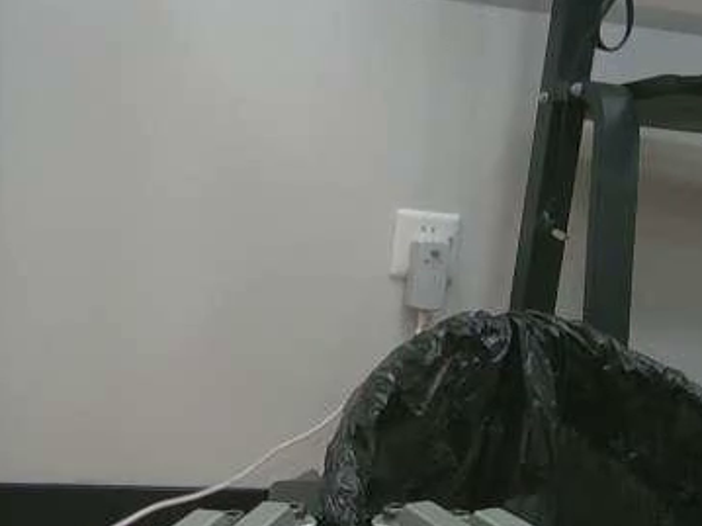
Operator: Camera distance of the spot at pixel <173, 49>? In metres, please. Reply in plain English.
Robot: It's 0.873 metres away.
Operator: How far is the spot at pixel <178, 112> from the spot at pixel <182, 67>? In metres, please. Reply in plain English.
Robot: That's roughly 0.050 metres.
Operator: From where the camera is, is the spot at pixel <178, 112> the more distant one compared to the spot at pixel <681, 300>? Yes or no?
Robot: No
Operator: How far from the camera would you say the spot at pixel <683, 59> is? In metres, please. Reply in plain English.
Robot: Close to 1.026 metres.
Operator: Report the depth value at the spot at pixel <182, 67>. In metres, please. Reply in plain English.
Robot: Close to 0.877 metres.
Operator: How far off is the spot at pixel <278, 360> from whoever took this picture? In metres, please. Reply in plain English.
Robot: Roughly 0.945 metres from the viewpoint.
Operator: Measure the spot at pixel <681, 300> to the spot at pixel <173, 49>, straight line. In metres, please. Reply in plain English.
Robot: The distance is about 0.737 metres.
